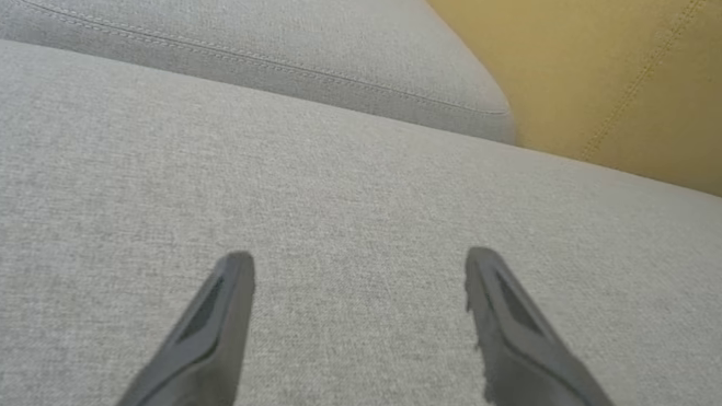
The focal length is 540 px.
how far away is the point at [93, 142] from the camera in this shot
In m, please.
0.228
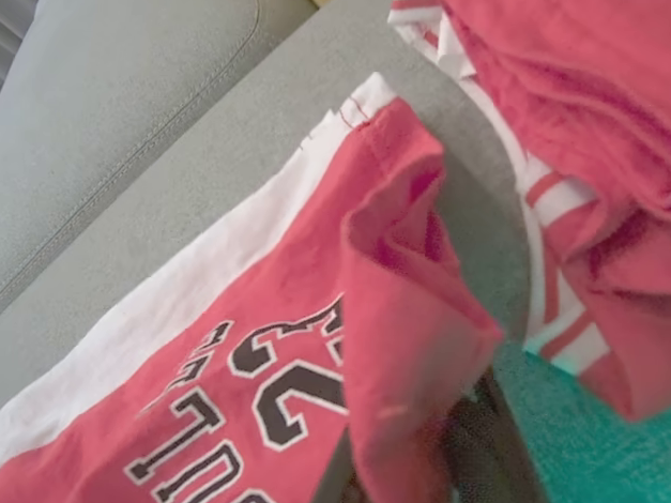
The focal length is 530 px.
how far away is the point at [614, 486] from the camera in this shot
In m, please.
0.092
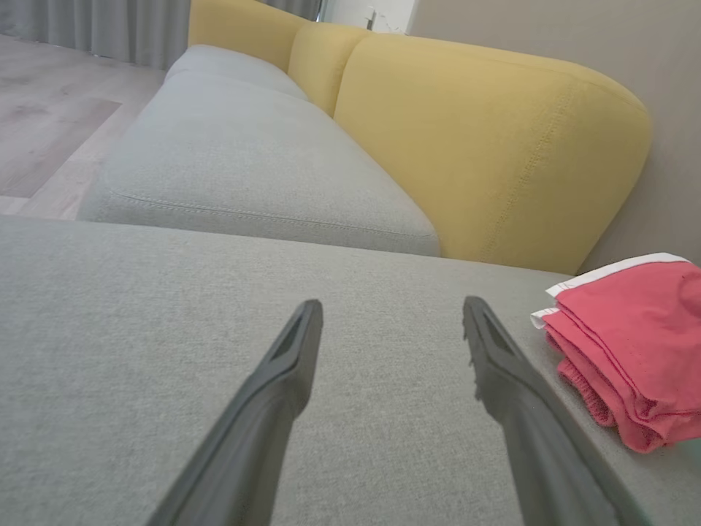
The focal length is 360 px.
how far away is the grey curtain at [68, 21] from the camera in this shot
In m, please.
2.794
